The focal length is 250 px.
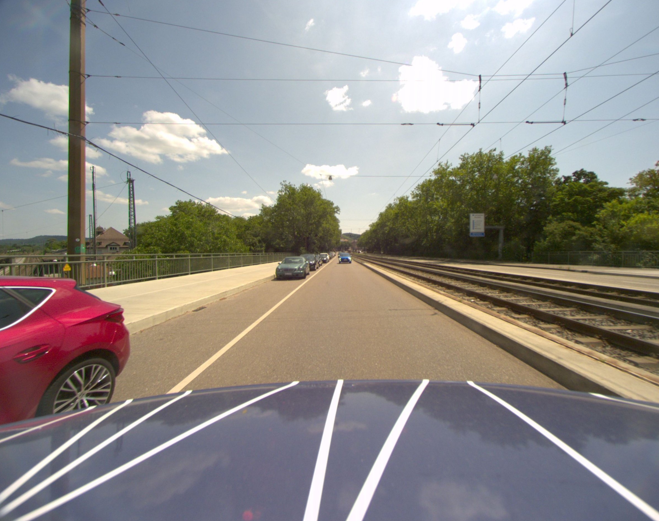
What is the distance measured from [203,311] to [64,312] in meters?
5.53

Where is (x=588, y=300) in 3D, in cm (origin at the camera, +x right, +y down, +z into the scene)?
(712, 108, 663)

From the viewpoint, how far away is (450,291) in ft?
27.8

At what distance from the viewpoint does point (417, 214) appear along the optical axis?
66.4 meters

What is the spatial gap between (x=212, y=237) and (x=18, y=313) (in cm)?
2522

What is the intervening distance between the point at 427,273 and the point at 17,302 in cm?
1547

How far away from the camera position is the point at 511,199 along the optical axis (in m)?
30.6

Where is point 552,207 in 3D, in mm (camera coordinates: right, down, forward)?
(29519, -6947, 31891)

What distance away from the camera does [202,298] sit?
8692mm

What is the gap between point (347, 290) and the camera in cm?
1068

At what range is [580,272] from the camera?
16514 millimetres

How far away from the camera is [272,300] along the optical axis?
9.30 m

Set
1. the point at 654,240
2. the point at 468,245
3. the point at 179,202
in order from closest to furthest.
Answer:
1. the point at 654,240
2. the point at 468,245
3. the point at 179,202

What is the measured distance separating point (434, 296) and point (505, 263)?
2432 centimetres

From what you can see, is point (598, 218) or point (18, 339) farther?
point (598, 218)

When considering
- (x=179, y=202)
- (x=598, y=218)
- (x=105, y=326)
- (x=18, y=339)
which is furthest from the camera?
(x=179, y=202)

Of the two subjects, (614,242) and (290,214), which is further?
(290,214)

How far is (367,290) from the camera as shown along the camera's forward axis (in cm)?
1042

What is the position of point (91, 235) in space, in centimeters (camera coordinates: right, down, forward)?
(-5628, -592, 6253)

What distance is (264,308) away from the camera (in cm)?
790

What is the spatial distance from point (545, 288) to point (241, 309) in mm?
9982

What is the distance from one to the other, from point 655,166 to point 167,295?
41.6 meters
